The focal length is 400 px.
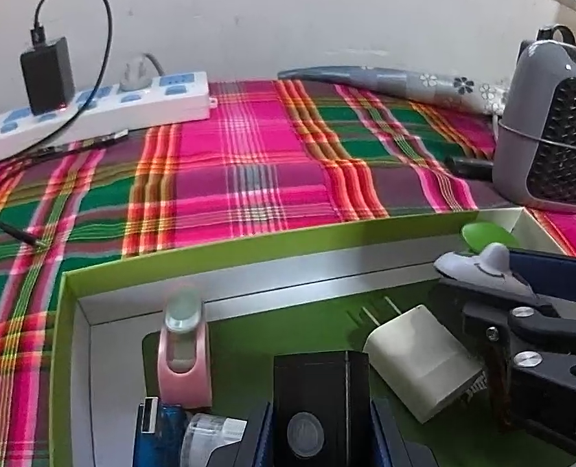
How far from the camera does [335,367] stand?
104mm

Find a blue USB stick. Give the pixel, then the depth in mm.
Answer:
(153,452), 103 mm

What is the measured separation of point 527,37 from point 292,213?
649 mm

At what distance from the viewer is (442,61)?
587mm

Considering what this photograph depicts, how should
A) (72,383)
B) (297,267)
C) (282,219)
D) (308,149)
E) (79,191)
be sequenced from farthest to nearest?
(308,149) > (79,191) > (282,219) > (297,267) > (72,383)

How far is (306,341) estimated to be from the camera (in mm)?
166

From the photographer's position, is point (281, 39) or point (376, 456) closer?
point (376, 456)

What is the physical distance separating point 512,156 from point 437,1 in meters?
0.420

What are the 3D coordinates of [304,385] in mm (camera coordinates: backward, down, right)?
(-106, 43, 4)

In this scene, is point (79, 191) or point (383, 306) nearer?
point (383, 306)

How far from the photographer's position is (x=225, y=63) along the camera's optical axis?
1.734 feet

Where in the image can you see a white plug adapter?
(418, 371)

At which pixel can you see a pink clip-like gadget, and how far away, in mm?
(186, 352), 137 mm

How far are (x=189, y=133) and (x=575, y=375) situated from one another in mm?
311

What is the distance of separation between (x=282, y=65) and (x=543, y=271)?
49.6cm

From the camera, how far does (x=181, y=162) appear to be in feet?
0.924

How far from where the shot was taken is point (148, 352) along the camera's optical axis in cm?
15.7

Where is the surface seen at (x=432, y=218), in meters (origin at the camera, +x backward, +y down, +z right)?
(-0.188, -0.009, 0.070)

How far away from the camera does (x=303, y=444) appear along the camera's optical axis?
98 millimetres

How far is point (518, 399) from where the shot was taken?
3.04 inches
